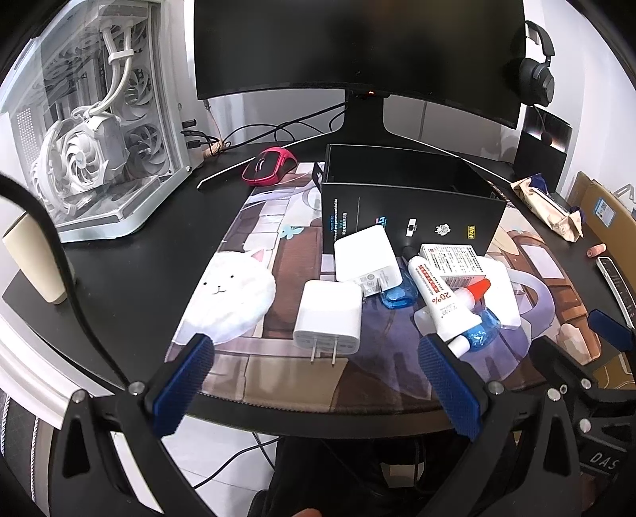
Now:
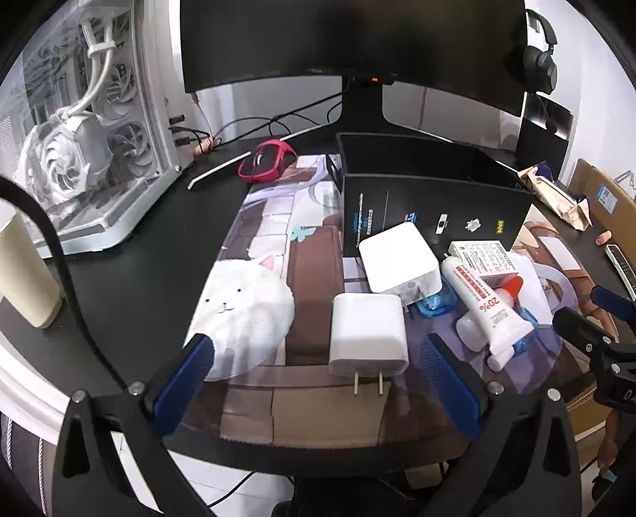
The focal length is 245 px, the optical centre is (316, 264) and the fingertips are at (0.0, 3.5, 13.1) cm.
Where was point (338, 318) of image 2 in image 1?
[304, 299]
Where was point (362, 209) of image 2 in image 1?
[337, 212]
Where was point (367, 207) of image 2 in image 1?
[341, 211]
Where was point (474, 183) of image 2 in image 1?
[444, 192]
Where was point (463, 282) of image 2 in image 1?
[422, 279]
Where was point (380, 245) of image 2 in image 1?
[350, 243]
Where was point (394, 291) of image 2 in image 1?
[356, 281]
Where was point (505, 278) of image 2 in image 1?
[471, 279]
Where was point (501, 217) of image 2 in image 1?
[472, 223]
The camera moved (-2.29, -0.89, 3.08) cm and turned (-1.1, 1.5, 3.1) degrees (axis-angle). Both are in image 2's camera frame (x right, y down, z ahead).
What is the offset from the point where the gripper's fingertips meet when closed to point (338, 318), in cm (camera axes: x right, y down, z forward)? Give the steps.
Match in image 1: (304, 299)
Lens distortion: small
Corrected for the turn = (304, 299) rotated by (1.1, -1.5, -3.1) degrees = (299, 295)
Shift in x = 299 − 338 = -39 px
Pixels from centre = 299 − 316 = -17 px
Depth = (focal length × move right − pixels from centre × move ahead) ÷ shift = (245 × (-2.29) − (-17) × 3.08) ÷ (-39) = (-561.05 − (-52.36)) ÷ (-39) = -508.69 ÷ (-39) = 13.0 cm
Right of the camera = (x − centre x) × depth ÷ focal length = (338 − 316) × 13.0 ÷ 245 = 1.2 cm
Down from the camera = (y − centre y) × depth ÷ focal length = (318 − 264) × 13.0 ÷ 245 = 2.9 cm
From the fingertips = (right, down, depth) − fingertips = (1.2, 2.9, 13.0) − (0.0, 3.5, 13.1) = (1.2, -0.6, -0.1) cm
Between the fingers? yes
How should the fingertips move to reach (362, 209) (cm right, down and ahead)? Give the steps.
Match in image 1: (337, 212)
Lens distortion: small
Corrected for the turn = (337, 212) rotated by (1.1, -1.5, -3.1) degrees = (328, 206)
Shift in x = 328 − 362 = -34 px
Pixels from centre = 328 − 316 = 12 px
Depth = (focal length × move right − pixels from centre × move ahead) ÷ shift = (245 × (-2.29) − 12 × 3.08) ÷ (-34) = (-561.05 − 36.96) ÷ (-34) = -598.01 ÷ (-34) = 17.6 cm
Right of the camera ≈ 3.4 cm
Down from the camera ≈ -4.1 cm
From the fingertips = (right, down, depth) − fingertips = (3.4, -4.1, 17.6) − (0.0, 3.5, 13.1) = (3.4, -7.6, 4.5) cm
Between the fingers? no
